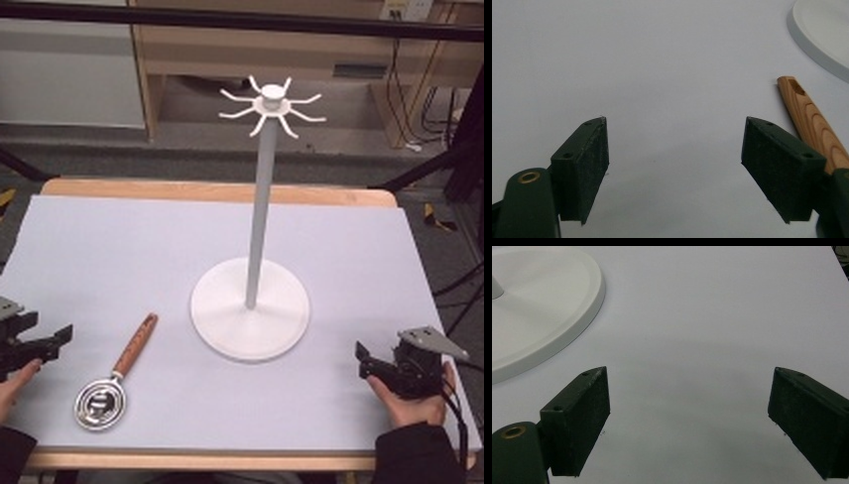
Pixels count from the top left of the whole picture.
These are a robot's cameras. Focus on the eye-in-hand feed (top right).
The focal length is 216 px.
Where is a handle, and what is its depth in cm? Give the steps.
Location: (811, 119)
Edge pixels: (800, 135), (824, 118)
Size in pixels = sqrt((824 - 800)^2 + (135 - 118)^2) = 29 px
Actual size ≈ 2.1 cm
Depth = focal length * actual size / size in pixels = 216 * 2.1 / 29 = 15.6 cm
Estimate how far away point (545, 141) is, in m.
0.15
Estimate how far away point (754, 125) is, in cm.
9.2
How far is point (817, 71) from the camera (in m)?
0.22
